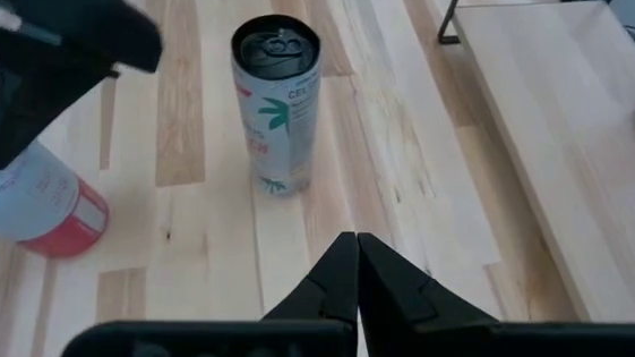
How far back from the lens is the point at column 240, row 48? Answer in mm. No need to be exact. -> 223
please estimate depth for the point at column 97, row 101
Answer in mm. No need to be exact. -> 387
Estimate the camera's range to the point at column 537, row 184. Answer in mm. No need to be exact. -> 315
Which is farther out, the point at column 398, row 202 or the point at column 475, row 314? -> point at column 398, row 202
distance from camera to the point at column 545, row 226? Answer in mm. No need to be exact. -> 305
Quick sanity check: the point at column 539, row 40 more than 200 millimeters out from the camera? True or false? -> true
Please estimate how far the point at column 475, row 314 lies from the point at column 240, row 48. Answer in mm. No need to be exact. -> 205
